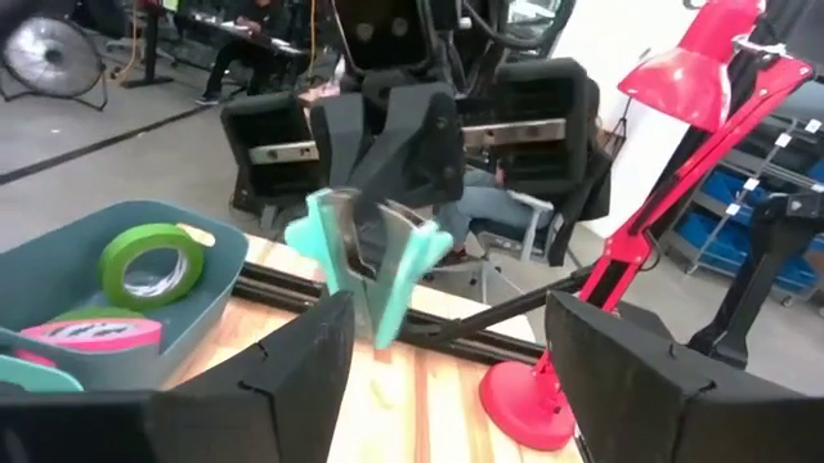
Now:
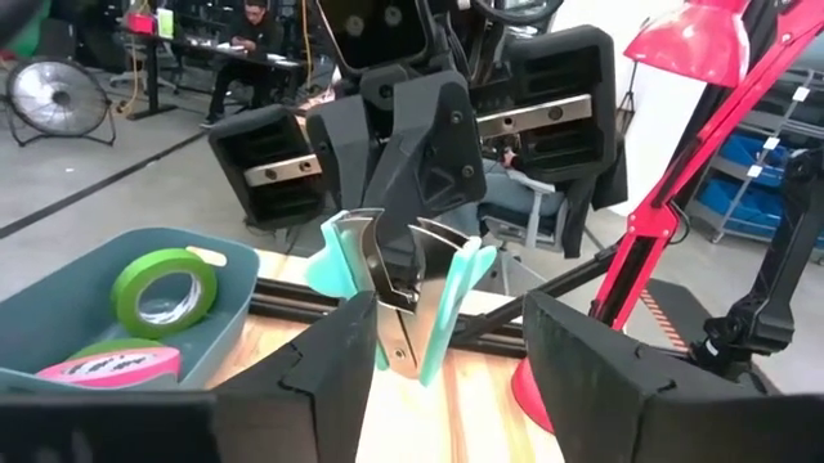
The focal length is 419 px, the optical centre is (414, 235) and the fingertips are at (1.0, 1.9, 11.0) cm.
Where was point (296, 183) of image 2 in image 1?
[295, 166]
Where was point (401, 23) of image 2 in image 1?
[406, 34]
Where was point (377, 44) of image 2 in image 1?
[383, 50]
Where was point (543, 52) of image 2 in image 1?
[526, 77]
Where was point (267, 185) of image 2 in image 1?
[267, 165]
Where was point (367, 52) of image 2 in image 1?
[373, 55]
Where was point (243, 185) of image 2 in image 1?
[246, 162]
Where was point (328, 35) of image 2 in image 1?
[340, 35]
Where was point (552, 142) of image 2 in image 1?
[529, 157]
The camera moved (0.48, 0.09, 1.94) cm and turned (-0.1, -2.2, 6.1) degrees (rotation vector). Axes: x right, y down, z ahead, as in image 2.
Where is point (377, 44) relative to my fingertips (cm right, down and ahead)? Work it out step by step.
In image 1: (383, 50)
Lens distortion: small
With the camera's turn undone = (383, 50) rotated by (0.1, 2.2, -6.1) degrees = (380, 53)
Shift in y = 53 − 44 = 9 px, too small to triangulate
Depth ≈ 19.6 cm
Right of the camera = (x − centre x) × depth / focal length = (377 − 414) × 19.6 / 419 = -1.7 cm
Down from the camera = (y − centre y) × depth / focal length = (44 − 235) × 19.6 / 419 = -8.9 cm
Offset = (right, down, depth) − fingertips = (-1.7, -8.9, 19.6) − (1.0, 1.9, 11.0) = (-2.7, -10.8, 8.6) cm
Between the fingers? no
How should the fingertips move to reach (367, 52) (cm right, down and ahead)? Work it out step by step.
In image 1: (373, 55)
Lens distortion: small
With the camera's turn undone = (373, 55) rotated by (0.1, 2.2, -6.1) degrees = (370, 59)
Shift in y = 59 − 52 = 7 px, too small to triangulate
Depth ≈ 19.8 cm
Right of the camera ≈ -2.2 cm
Down from the camera ≈ -8.8 cm
Offset = (right, down, depth) − fingertips = (-2.2, -8.8, 19.8) − (1.0, 1.9, 11.0) = (-3.2, -10.7, 8.8) cm
Between the fingers? no
